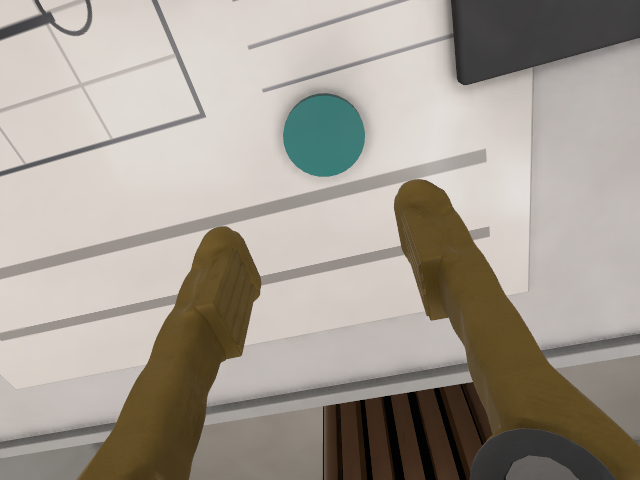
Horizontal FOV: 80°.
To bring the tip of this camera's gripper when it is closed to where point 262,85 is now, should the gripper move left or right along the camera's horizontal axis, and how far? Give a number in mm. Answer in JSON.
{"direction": "left", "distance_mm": 39}

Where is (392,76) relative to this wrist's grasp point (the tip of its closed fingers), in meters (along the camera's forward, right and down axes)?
(0.111, 0.046, -0.106)

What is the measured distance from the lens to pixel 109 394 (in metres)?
0.426

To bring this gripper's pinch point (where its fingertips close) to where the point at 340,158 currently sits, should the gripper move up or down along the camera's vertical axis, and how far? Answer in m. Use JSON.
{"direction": "up", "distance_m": 0.058}

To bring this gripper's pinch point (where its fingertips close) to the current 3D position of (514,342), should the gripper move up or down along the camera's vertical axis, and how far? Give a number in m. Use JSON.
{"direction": "down", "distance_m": 0.018}

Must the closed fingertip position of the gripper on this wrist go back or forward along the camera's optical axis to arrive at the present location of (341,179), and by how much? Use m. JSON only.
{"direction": "forward", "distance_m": 0.149}

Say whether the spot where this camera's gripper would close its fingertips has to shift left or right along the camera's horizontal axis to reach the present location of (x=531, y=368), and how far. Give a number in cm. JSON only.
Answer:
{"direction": "right", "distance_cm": 3.5}

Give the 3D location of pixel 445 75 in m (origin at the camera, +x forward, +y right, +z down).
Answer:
(0.246, 0.081, -0.106)

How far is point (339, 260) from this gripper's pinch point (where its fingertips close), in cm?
18.9

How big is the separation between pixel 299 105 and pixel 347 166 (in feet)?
0.175

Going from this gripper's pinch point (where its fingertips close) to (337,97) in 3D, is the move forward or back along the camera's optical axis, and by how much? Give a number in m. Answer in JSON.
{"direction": "forward", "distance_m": 0.111}

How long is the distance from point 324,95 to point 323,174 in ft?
0.177

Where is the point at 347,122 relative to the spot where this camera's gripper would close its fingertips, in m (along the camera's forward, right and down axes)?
(0.119, 0.017, -0.079)

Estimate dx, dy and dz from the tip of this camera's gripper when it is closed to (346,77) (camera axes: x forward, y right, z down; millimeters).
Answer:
(111, 16, -106)

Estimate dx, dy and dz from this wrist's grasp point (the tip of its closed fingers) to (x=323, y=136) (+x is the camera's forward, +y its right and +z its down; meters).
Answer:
(0.124, 0.001, -0.071)

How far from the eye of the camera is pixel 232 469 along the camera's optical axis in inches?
78.00

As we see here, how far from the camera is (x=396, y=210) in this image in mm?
123

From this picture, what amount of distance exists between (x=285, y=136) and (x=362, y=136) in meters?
0.052

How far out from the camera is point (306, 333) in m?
0.369

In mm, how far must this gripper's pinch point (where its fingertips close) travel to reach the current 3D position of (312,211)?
165
